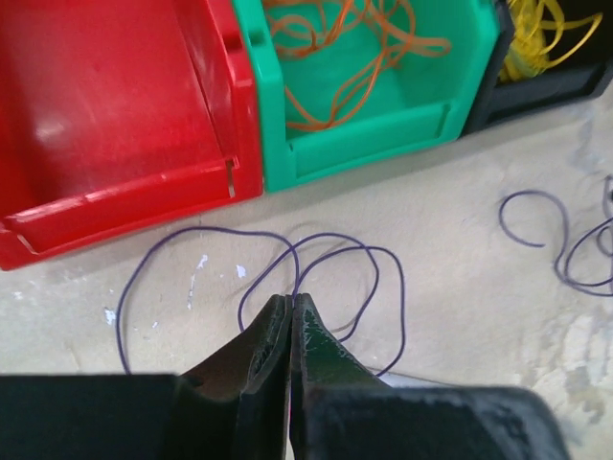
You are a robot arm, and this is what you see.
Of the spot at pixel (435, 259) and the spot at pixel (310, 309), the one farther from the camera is the spot at pixel (435, 259).
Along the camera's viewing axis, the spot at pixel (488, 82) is 8.5 in out.
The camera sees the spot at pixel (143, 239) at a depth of 8.7 in.
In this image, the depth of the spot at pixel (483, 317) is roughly 10.9 in.
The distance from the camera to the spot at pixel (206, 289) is 9.0 in.
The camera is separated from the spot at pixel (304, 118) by 9.6 in.
